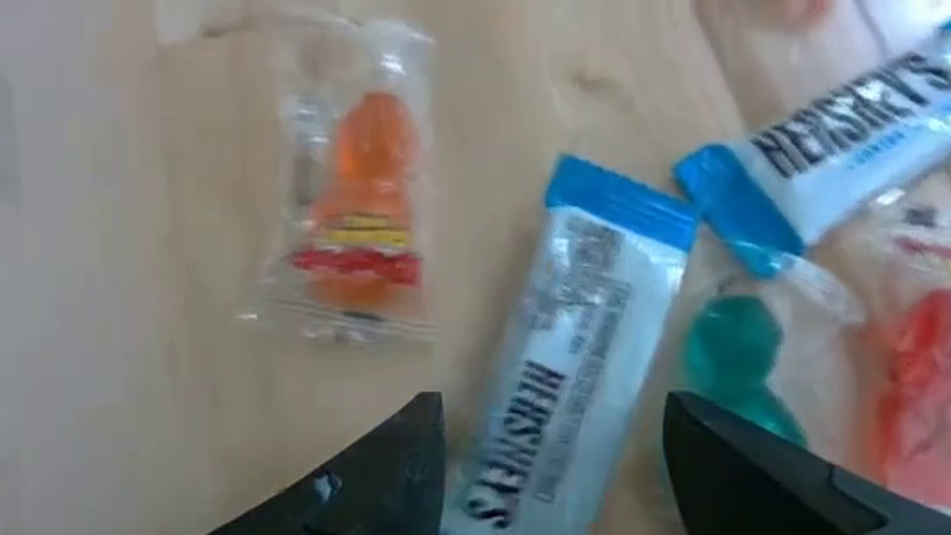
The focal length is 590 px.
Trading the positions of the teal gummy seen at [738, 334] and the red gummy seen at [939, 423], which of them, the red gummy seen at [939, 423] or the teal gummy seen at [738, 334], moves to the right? the teal gummy
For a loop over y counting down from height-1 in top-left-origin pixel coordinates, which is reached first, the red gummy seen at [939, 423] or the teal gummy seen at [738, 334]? the red gummy
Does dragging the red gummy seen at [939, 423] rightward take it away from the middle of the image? yes
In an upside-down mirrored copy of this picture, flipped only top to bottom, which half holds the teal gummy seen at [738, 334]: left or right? right
